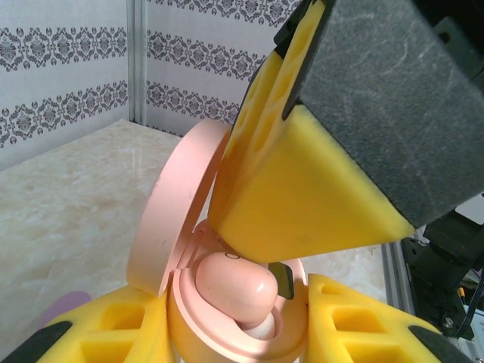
Question: Which half of the photo would you search to find the part of the salmon-pink charging case at (169, 249), right or left?
[A] right
[B] left
Answer: [B]

Question: Sweeping your gaze down the frame from its upper edge, which would you notice first, the lid or the pale pink earbud at (236, 285)?
[A] the lid
[B] the pale pink earbud
Answer: [A]

